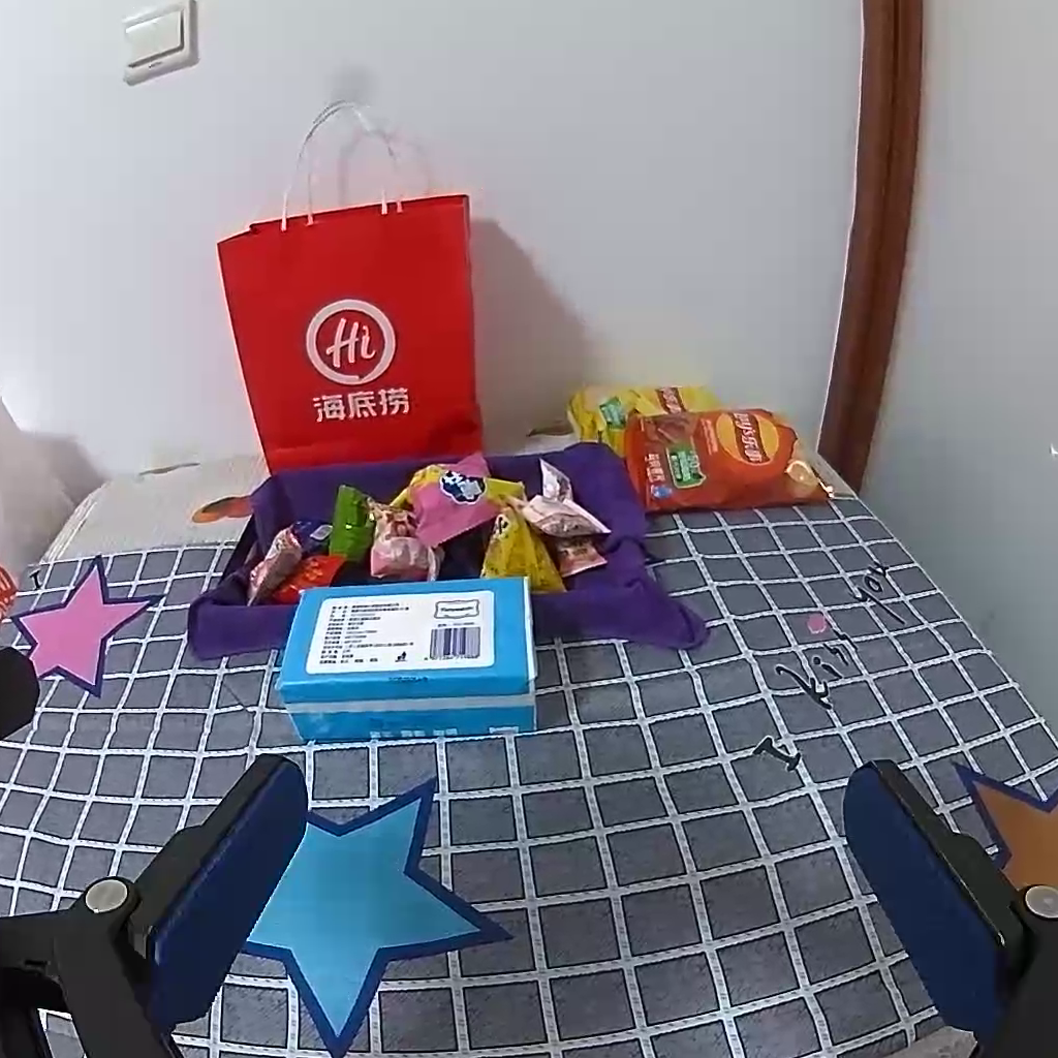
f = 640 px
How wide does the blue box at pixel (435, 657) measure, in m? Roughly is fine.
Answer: Around 0.10 meters
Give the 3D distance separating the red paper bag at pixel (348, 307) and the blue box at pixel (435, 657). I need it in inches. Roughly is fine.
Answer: Around 13 inches
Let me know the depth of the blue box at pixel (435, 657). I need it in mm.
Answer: Around 361 millimeters
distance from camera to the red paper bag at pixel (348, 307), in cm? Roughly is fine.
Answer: Around 50 centimeters
